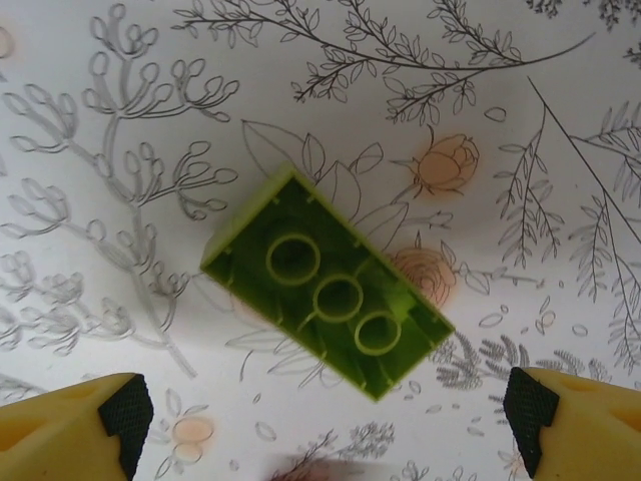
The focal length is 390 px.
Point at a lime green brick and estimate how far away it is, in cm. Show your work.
Pixel: (287, 255)
Opposite edges: (285, 332), (370, 245)
Size in pixels = √((370 - 285)² + (332 - 245)²) = 122 px
Actual size ≈ 3.1 cm
Depth = focal length × actual size / size in pixels = 390 × 3.1 / 122 = 9.9 cm
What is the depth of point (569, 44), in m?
0.111
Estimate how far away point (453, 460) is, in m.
0.158
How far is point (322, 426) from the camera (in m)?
0.140
